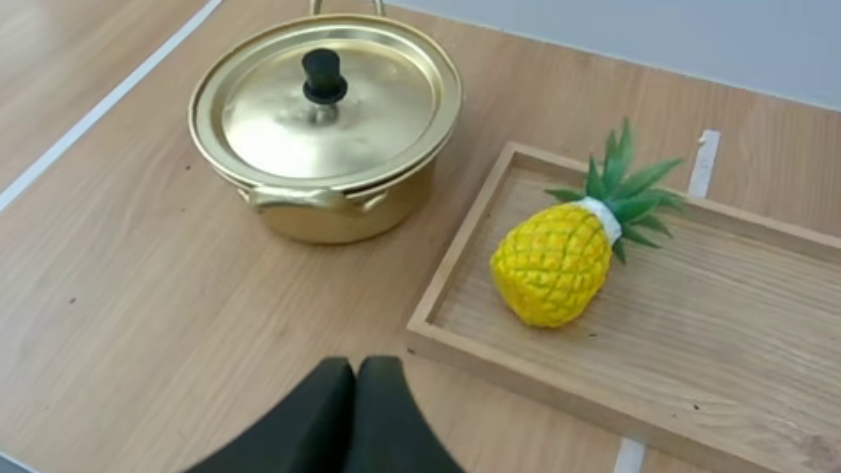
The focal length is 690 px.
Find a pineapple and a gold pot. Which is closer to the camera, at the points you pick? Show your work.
Pineapple: pixel (551, 261), depth ≈ 35.6 cm
Gold pot: pixel (328, 116), depth ≈ 41.5 cm
Comparison: 35.6 < 41.5
Closer: pineapple
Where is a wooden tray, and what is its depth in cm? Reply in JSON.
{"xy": [753, 346], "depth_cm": 38.4}
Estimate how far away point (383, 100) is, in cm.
42.9
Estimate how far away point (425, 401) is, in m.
0.38
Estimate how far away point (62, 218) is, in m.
0.47
